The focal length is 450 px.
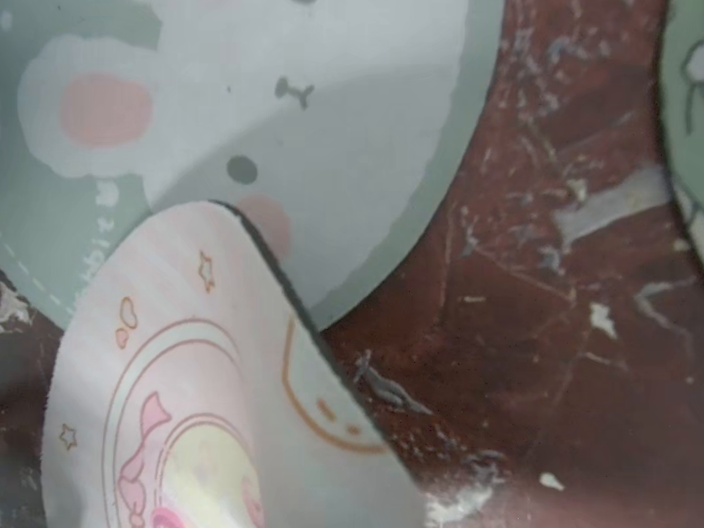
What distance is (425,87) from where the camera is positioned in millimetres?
119

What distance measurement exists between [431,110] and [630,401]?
0.082 m

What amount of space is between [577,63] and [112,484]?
16.7 cm

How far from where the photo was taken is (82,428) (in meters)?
0.129

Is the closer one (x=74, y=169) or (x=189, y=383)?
(x=189, y=383)

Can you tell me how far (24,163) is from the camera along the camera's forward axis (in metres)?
0.137

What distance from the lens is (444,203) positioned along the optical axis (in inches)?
4.78

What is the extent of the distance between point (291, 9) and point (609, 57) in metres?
0.077

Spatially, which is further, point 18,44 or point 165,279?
point 18,44

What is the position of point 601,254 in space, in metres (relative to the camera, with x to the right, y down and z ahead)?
(0.058, -0.001, 0.116)

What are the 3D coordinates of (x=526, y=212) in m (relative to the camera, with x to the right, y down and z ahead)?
(0.042, -0.011, 0.118)

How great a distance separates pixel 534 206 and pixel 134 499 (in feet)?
0.450

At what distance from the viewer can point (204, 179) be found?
0.129 meters

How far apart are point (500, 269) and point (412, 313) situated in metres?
0.024

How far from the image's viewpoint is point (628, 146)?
11.5cm

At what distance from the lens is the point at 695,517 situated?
0.372ft

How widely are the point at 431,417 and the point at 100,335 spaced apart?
98 millimetres

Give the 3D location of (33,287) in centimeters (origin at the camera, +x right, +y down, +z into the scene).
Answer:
(-10.9, 0.7, 13.8)

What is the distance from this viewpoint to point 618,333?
11.5cm

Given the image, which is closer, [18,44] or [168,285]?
[168,285]

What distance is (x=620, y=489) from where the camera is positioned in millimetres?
116
